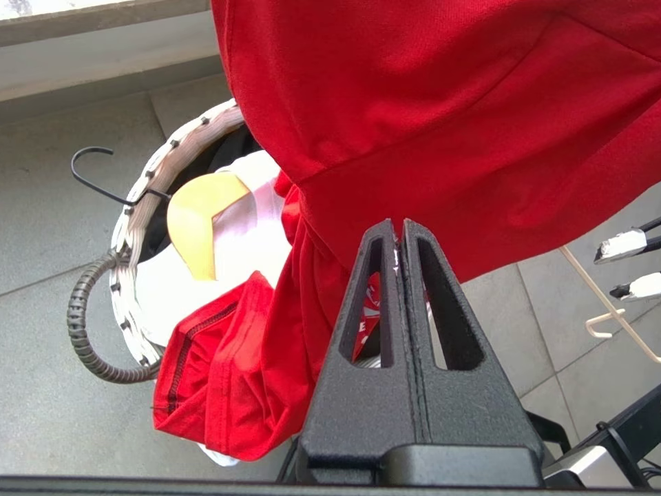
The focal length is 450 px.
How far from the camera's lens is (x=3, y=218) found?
719 millimetres

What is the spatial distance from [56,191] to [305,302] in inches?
22.31

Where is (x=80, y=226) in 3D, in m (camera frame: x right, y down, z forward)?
(-0.405, -0.035, 0.755)

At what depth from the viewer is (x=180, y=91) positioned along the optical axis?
0.818 metres

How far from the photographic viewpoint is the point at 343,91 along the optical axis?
0.768 feet

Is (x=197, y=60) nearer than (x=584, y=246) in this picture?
Yes

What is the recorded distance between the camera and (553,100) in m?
0.200

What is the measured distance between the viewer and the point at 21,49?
54.3cm

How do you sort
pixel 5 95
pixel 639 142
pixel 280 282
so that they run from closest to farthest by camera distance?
pixel 639 142, pixel 280 282, pixel 5 95

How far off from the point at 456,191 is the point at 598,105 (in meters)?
0.081

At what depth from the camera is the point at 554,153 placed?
217 millimetres

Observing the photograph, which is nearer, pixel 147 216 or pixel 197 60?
pixel 147 216

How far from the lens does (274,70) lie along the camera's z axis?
0.242 metres

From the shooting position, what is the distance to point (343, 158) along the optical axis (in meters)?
0.258

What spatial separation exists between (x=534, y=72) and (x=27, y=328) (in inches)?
31.31

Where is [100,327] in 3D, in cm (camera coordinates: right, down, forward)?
(-37.4, 13.1, 75.5)

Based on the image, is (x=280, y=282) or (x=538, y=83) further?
(x=280, y=282)

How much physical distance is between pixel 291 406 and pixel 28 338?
51.3 cm

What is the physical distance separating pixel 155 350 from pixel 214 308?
8.0cm

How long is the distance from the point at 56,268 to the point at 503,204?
28.61 inches

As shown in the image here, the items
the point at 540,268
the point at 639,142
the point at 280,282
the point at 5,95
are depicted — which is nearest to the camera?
the point at 639,142

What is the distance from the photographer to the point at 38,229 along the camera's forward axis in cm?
73.4

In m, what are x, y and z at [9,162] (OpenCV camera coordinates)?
(-0.495, -0.131, 0.724)
